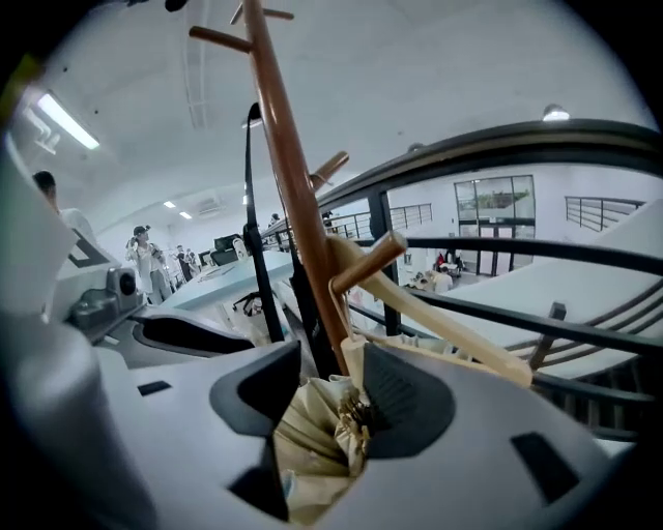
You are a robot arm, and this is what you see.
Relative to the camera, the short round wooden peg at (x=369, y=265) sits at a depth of 11.8 centimetres.
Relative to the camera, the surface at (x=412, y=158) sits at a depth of 30.1 centimetres.
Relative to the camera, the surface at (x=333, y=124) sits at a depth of 251.9 centimetres.
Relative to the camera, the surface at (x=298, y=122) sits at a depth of 230.6 centimetres.
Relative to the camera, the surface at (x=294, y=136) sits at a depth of 11.5 centimetres.
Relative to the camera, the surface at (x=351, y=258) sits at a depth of 14.7 centimetres.
